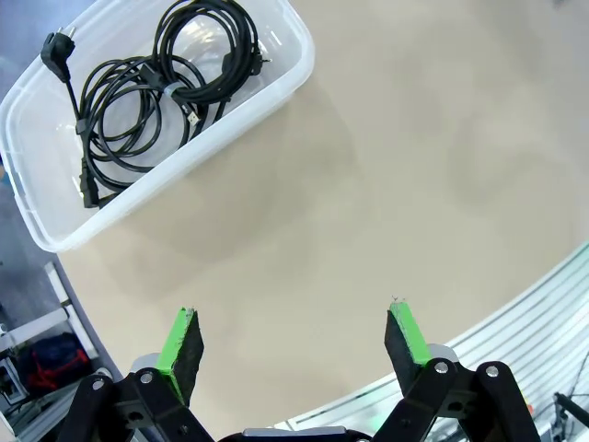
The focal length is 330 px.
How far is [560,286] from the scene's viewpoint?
510 mm

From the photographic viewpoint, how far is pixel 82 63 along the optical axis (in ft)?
1.019

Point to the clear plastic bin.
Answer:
[286,69]

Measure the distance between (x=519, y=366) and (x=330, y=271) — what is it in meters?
0.499

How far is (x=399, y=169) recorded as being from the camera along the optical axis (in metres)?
0.366

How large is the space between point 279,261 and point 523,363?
0.558 meters

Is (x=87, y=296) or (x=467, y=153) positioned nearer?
(x=467, y=153)

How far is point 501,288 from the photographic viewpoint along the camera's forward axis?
370 mm

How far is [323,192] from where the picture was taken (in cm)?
37.2

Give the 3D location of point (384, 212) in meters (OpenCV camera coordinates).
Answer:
(0.104, -0.017, 0.370)

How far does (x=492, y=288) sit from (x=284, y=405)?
30.8 centimetres

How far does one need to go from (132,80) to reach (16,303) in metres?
1.776

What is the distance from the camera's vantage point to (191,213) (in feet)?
1.244

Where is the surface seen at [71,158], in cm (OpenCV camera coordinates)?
(-28.8, -8.9, 36.2)

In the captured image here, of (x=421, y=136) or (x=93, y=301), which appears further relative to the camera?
(x=93, y=301)

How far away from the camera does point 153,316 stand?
1.282ft

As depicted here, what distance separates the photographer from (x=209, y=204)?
0.378 meters

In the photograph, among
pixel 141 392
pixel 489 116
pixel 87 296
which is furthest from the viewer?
pixel 87 296
